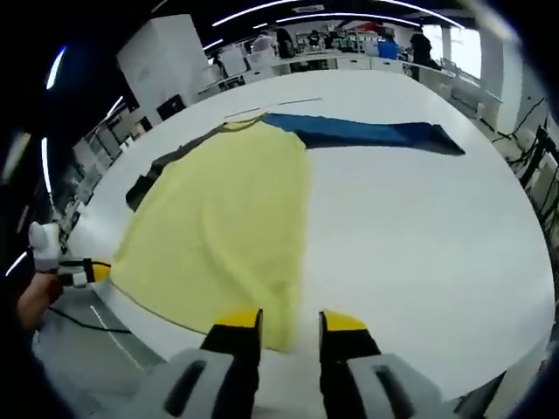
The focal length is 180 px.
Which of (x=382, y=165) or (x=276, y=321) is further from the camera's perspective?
(x=382, y=165)

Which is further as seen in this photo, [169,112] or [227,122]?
[169,112]

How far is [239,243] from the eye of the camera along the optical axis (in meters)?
0.191

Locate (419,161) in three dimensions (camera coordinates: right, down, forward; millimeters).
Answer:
(190, -93, 202)

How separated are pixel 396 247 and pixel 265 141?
0.264 metres

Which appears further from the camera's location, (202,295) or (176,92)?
(176,92)

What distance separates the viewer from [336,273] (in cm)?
15.1

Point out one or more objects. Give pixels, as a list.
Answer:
- cable [79, 322]

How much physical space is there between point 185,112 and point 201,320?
1.195 metres

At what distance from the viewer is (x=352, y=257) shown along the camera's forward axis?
156mm

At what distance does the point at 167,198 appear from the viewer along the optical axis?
0.947 ft

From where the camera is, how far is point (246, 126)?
1.198ft

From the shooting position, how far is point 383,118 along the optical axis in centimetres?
28.6

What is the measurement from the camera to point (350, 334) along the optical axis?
7.6 centimetres

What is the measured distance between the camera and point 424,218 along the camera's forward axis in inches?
6.11

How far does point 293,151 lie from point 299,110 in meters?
0.200

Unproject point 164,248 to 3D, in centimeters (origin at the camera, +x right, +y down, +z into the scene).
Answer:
(-17.5, 3.3, 21.9)

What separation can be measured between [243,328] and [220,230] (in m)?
0.147
